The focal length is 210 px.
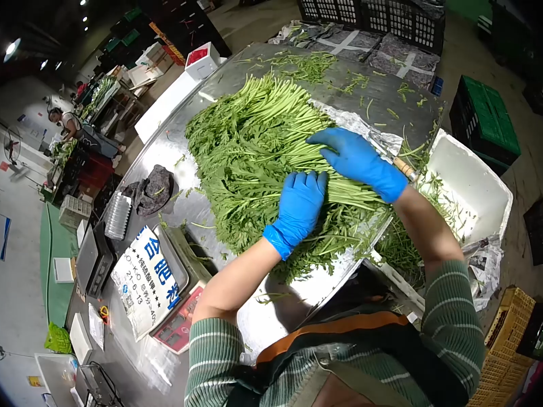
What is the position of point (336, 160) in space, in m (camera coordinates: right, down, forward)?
(0.098, -0.064, 0.297)

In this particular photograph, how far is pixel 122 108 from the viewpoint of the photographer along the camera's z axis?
2.428 m

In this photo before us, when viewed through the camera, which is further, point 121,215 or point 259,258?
point 121,215

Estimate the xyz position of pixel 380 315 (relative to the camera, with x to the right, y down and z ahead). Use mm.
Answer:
(157, 158, 235)

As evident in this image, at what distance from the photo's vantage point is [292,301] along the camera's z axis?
19.47 inches

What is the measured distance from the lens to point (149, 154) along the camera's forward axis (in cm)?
95.1

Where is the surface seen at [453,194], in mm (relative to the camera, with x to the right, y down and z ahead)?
(856, -46, 698)

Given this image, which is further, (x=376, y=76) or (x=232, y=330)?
(x=376, y=76)

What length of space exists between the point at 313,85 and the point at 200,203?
24.37 inches

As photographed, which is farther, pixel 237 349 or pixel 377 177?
pixel 377 177

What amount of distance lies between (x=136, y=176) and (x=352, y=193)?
0.997 meters

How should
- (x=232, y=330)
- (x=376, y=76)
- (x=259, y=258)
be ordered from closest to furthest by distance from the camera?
(x=232, y=330), (x=259, y=258), (x=376, y=76)

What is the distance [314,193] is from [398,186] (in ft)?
0.478

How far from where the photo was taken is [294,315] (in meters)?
0.491

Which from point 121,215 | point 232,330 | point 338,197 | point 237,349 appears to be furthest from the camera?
point 121,215

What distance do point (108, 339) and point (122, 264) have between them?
23.56 inches

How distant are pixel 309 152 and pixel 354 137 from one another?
0.160m

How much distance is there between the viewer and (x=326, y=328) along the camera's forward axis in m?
0.229

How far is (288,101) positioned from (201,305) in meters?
0.456

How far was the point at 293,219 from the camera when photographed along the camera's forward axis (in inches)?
13.91

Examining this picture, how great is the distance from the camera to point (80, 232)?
225.9 centimetres

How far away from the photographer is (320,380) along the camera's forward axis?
0.162 meters

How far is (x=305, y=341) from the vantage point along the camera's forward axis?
0.214m
